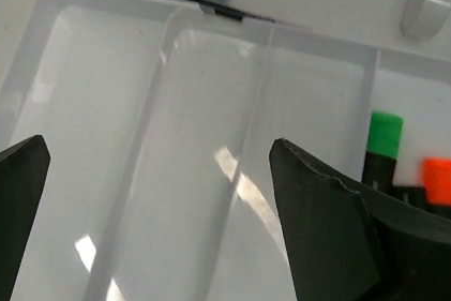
the compartmented tray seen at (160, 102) distance (gripper tips) ... 20 cm.
the green highlighter seen at (386, 125) range from camera ... 31 cm.
tool tip to the orange highlighter seen at (440, 174) ... 24 cm.
the green highlighter seen at (386, 125) horizontal offset from tool tip ... Right: 16 cm.
